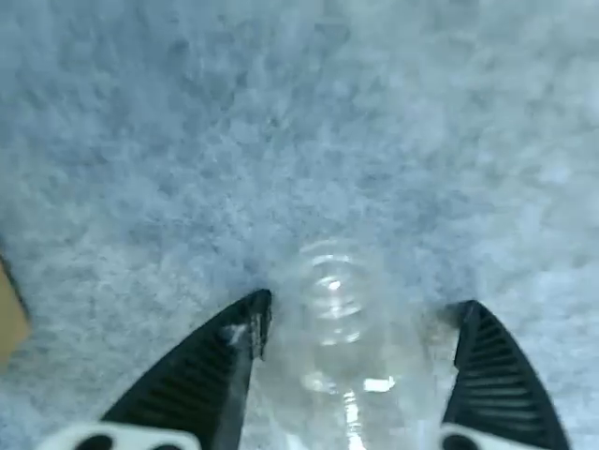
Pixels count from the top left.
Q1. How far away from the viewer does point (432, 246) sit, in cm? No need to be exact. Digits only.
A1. 11

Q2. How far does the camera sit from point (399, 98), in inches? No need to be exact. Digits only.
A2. 4

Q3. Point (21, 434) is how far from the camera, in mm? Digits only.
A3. 166

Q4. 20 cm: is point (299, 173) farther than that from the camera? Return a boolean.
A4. false

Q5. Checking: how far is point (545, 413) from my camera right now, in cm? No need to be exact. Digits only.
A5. 8

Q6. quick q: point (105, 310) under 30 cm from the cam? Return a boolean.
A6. true

